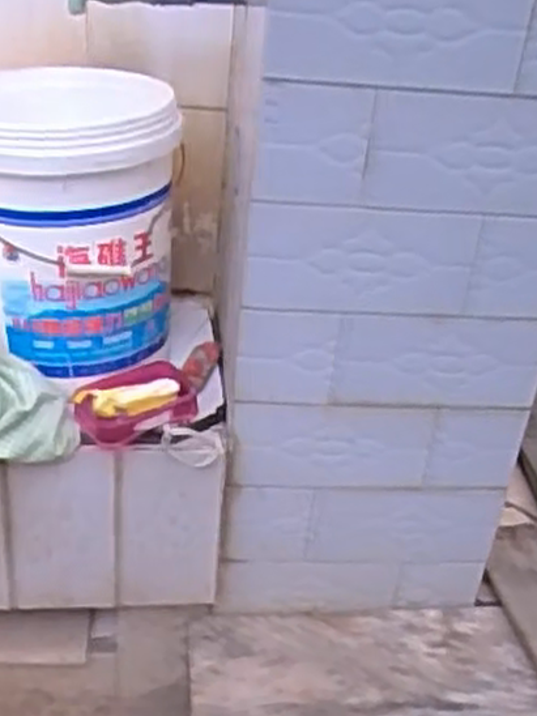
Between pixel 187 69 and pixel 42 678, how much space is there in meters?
0.925

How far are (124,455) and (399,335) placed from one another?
14.91 inches

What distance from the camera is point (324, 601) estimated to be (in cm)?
146.6

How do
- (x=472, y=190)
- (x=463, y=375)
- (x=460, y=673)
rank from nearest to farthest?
1. (x=472, y=190)
2. (x=463, y=375)
3. (x=460, y=673)

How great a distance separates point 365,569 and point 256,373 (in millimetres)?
393

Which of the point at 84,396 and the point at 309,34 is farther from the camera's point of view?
the point at 84,396

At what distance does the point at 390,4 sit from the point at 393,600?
0.868 meters

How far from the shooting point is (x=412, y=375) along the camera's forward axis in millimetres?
1262

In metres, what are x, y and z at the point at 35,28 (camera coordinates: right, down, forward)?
(-0.311, -0.441, 1.318)

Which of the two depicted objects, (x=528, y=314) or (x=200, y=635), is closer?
(x=528, y=314)

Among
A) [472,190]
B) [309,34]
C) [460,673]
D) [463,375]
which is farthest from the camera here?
[460,673]

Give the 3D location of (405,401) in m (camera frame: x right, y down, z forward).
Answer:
(0.179, 0.057, 1.280)

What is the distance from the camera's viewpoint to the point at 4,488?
4.073ft

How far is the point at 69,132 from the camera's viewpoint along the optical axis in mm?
1118

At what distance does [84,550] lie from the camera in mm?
1309

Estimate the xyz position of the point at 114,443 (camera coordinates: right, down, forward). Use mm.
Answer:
(-193, 107, 1224)

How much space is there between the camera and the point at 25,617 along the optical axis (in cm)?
146.8

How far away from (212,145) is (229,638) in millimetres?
750

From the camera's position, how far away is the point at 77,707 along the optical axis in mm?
1528

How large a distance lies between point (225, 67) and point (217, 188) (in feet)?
0.917

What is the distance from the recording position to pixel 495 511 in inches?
56.17

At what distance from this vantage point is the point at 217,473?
1.279 meters
